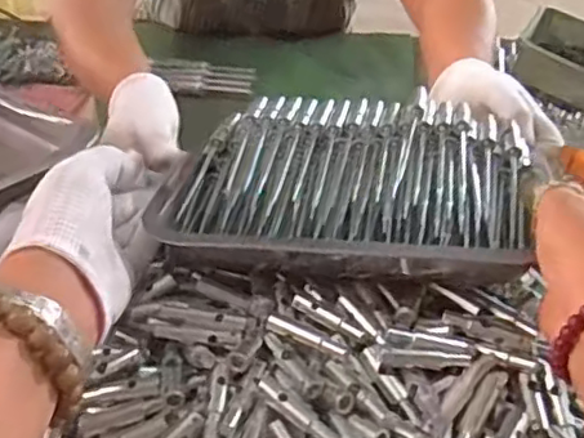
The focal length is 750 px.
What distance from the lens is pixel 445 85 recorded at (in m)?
0.613

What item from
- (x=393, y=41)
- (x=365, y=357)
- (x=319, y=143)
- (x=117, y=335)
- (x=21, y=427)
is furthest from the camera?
(x=393, y=41)

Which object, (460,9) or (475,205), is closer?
(475,205)

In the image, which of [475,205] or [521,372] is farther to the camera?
[475,205]

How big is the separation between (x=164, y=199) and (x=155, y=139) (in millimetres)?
45

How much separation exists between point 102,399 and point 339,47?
68.9 cm

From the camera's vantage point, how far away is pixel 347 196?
0.499m

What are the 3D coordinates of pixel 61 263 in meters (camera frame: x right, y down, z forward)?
(-0.111, 0.021, 0.360)

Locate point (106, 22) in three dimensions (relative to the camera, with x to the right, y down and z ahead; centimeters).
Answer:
(-16.7, -17.7, 67.7)

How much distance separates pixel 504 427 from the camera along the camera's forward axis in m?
0.399

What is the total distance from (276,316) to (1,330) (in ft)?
0.558

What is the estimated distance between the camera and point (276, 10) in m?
1.011

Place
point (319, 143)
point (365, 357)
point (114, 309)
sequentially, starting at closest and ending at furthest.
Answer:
point (114, 309) < point (365, 357) < point (319, 143)

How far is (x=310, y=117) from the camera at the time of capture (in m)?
0.548

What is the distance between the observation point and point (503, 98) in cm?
57.3

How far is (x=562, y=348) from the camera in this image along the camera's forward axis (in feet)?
1.195

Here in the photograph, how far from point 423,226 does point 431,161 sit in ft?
0.164

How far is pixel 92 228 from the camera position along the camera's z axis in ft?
1.260

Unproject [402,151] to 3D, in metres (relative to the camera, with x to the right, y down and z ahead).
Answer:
(0.076, -0.046, 0.513)

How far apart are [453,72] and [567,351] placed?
0.311m

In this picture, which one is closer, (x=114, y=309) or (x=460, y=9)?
(x=114, y=309)

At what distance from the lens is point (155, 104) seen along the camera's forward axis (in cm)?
55.8

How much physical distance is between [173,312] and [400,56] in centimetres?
60.4
